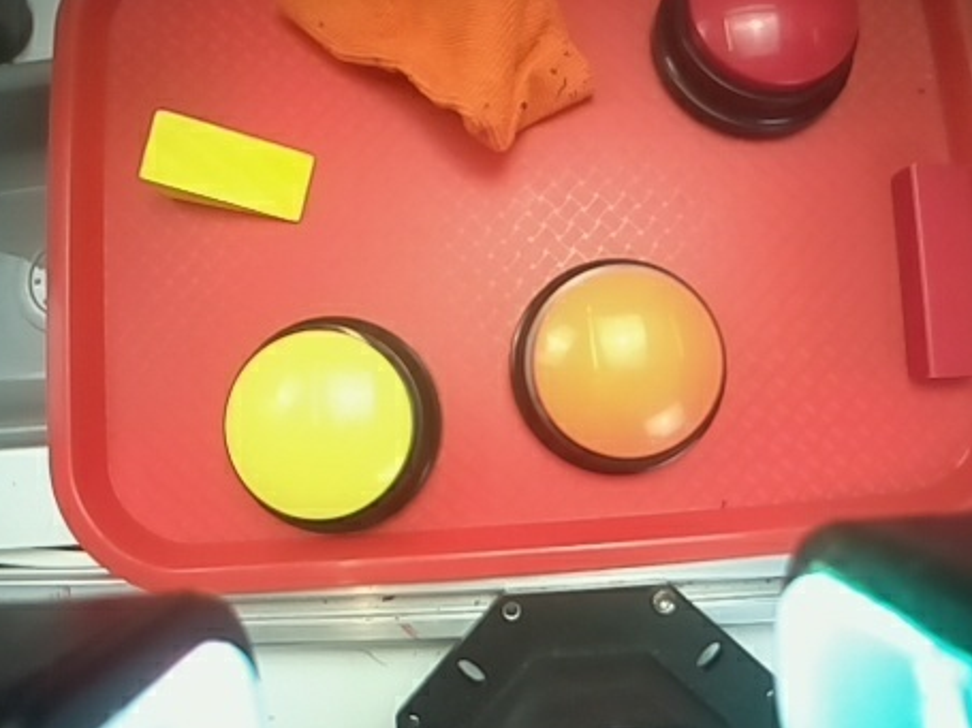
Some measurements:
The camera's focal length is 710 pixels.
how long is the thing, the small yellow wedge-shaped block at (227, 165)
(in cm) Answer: 6.4 centimeters.
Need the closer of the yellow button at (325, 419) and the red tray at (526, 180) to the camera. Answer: The yellow button.
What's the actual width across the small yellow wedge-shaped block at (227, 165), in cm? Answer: 3.2 centimeters.
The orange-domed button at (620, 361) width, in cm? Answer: 8.2 centimeters.
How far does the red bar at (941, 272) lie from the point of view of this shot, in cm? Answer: 28.9 centimeters.
